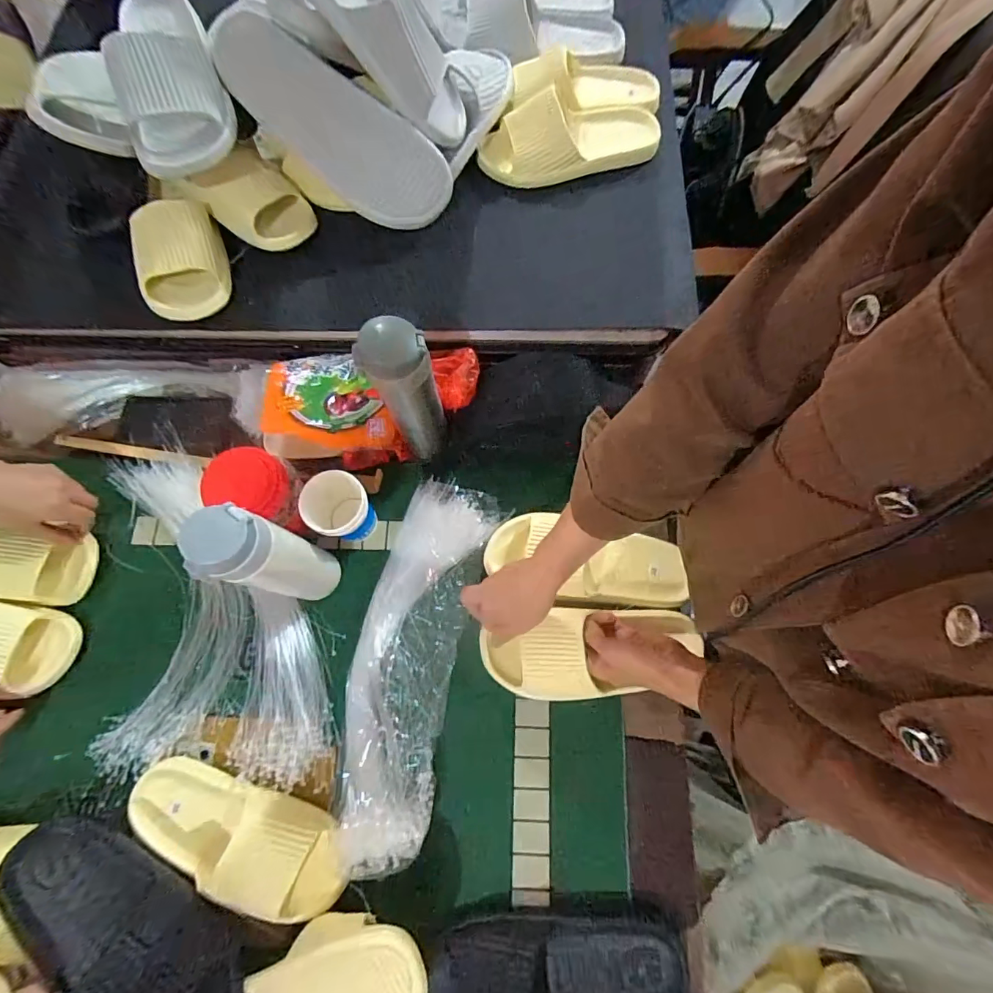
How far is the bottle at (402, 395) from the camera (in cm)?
53.5
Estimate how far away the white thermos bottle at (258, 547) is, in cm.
48.4
